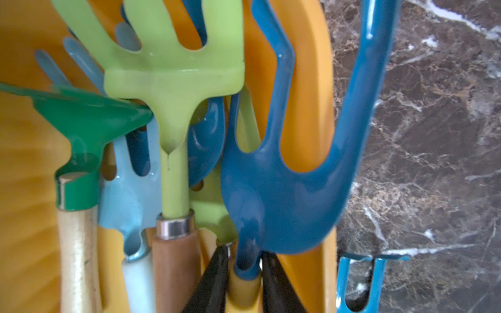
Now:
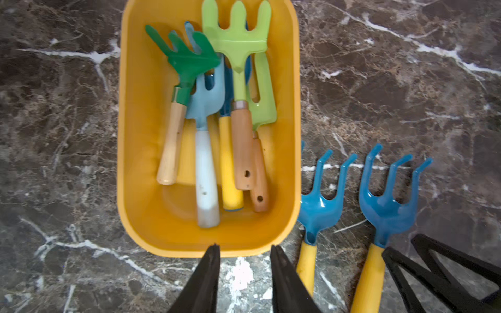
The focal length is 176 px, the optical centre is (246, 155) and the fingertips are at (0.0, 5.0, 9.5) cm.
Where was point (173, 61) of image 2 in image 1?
[49, 113]
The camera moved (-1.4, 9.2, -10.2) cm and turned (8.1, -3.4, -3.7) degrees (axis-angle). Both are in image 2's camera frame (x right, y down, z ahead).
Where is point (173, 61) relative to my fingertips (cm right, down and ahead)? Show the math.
Same point in image 1: (49, 113)
Lens distortion: small
With the camera's turn undone = (49, 113) rotated by (-8.1, 3.4, 3.7) degrees = (78, 129)
Shift in x = 78 - 173 = -95 px
Pixels from centre = 78 - 246 = -168 px
Depth = (focal length * move right - pixels from centre * move ahead) / shift = (176 * (-1.4) - (-168) * (-10.2)) / (-95) = (-246.4 - 1713.6) / (-95) = -1960 / (-95) = 20.6 cm
Right of the camera ≈ -8.5 cm
Down from the camera ≈ -10.3 cm
From the fingertips = (right, down, depth) - fingertips = (-8.5, -10.3, 20.6) - (0.0, 5.0, 9.5) = (-8.5, -15.3, 11.1) cm
Between the fingers? no
